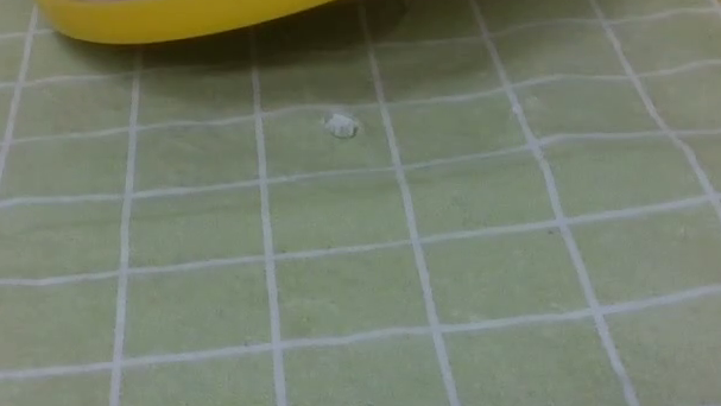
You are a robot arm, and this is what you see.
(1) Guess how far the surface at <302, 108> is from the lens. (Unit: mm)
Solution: 408 mm
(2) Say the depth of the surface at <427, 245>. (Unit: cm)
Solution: 35 cm
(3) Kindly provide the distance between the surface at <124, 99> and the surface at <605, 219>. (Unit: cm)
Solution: 19 cm
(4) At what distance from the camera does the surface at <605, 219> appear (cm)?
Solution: 35 cm
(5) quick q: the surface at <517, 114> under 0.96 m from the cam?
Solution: yes
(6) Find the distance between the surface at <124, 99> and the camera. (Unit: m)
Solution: 0.42 m
